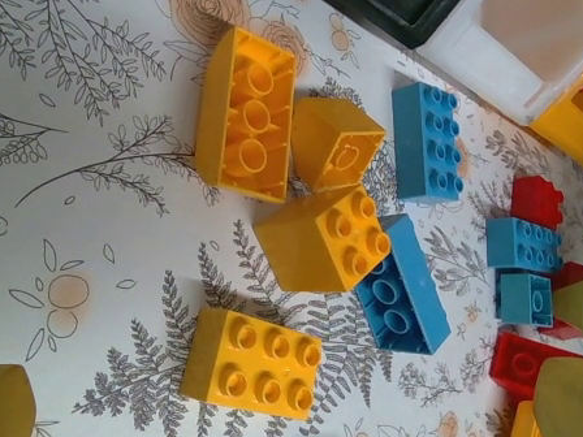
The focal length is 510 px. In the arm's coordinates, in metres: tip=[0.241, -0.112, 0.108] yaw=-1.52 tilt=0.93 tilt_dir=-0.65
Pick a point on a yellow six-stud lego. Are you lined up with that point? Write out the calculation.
Yellow six-stud lego: at (250, 363)
Spot straight below the gripper: (92, 352)
Error right in the image ≈ 0.050 m
Error up in the image ≈ -0.006 m
Image right, in the arm's axes = (cos(yaw), sin(yaw)) = (cos(-1.52), sin(-1.52)) = (0.051, -0.999)
Image up, in the arm's axes = (-sin(yaw), cos(yaw)) = (0.999, 0.051)
Move = error right × image right + error up × image up = 0.050 × (0.051, -0.999) + (-0.006) × (0.999, 0.051) = (-0.003, -0.050) m
Goal = tip + move = (0.241, -0.112) + (-0.003, -0.050) = (0.238, -0.162) m
Length of the move = √((-0.003)² + (-0.050)²) = 0.050 m
Lined up (within 0.02 m)? 0.050 ≥ 0.02, so no
